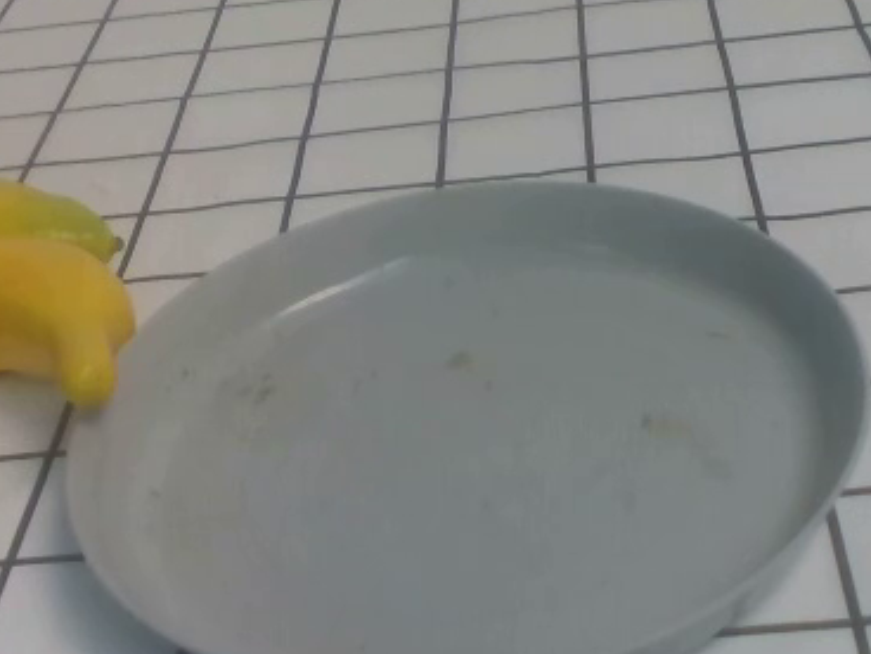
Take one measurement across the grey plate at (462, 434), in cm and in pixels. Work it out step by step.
Real size ≈ 18.7 cm
Opposite edges: (68, 510), (870, 395)
Size in pixels = √((870 - 68)² + (510 - 395)²) = 810 px
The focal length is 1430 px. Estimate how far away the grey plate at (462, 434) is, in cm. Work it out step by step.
Depth = focal length · real size / size in pixels = 1430 · 18.7 / 810 = 33.0 cm
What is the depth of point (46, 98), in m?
0.55
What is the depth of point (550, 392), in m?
0.37
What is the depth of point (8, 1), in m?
0.63
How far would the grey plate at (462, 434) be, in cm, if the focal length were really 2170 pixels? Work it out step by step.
Depth = focal length · real size / size in pixels = 2170 · 18.7 / 810 = 50.1 cm
